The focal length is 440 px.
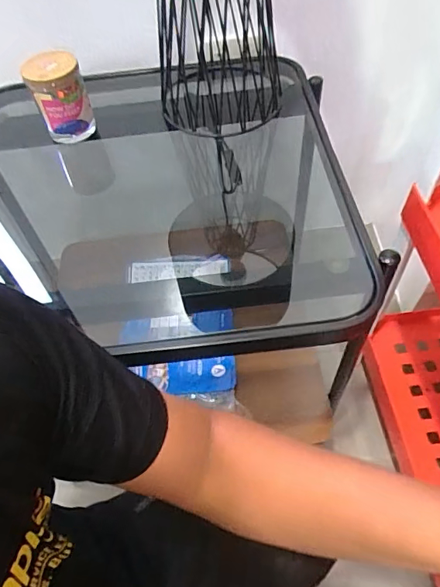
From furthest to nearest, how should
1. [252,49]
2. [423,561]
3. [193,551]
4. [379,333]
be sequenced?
[379,333]
[252,49]
[193,551]
[423,561]

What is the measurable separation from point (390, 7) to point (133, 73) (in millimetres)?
475

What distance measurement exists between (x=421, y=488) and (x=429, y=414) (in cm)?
54.5

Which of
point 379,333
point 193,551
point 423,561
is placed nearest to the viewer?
point 423,561

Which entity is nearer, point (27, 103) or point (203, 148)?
point (27, 103)

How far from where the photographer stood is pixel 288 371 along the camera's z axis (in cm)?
80.8

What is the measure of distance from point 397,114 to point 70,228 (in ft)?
2.53

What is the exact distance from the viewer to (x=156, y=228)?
1002mm

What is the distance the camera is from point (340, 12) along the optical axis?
0.81m

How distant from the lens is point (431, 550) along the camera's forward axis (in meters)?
0.29

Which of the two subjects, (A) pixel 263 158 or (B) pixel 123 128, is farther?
(A) pixel 263 158

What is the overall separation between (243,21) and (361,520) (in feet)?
2.13

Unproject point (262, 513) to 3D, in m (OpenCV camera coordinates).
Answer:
(0.033, 0.172, 0.347)

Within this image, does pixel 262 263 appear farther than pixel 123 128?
Yes

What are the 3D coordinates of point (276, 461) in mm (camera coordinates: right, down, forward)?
(44, 132, 350)

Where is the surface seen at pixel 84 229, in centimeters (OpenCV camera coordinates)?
(-31.6, -14.8, 102.9)

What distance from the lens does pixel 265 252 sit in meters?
1.04

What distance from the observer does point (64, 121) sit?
0.59 m

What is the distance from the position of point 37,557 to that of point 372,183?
1029 mm

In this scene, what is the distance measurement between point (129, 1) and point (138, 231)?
0.47 metres

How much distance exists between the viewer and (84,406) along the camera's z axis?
30.1 centimetres

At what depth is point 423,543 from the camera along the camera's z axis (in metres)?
0.29

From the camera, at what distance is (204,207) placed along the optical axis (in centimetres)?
92.6
